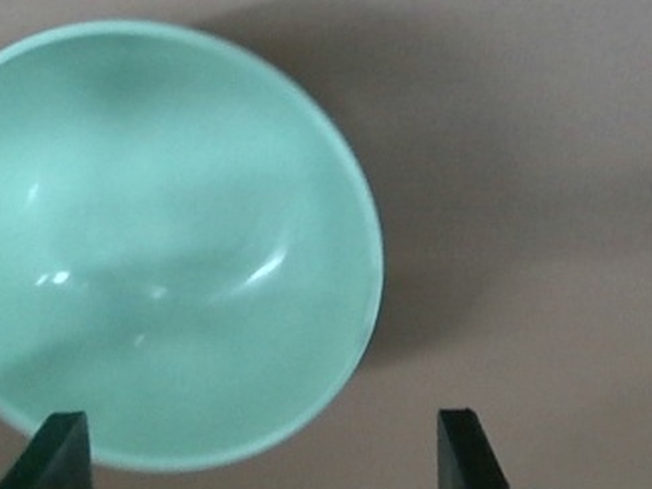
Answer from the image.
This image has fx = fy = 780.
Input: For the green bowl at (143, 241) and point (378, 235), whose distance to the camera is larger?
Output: The green bowl at (143, 241)
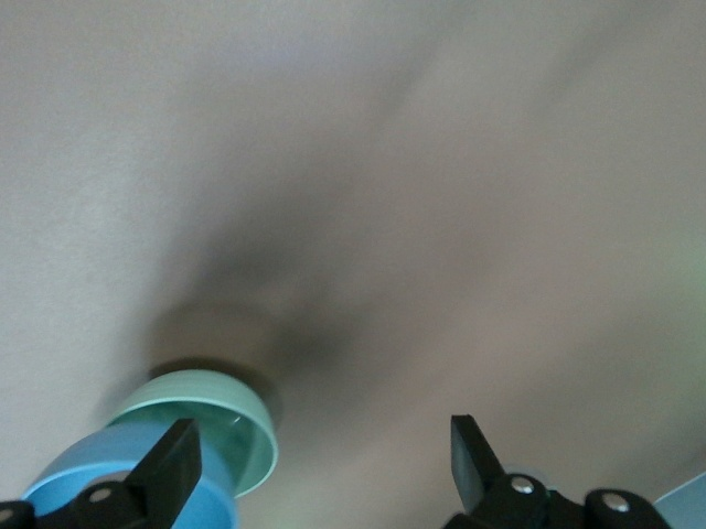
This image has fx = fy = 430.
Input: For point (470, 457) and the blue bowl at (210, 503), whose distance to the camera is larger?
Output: The blue bowl at (210, 503)
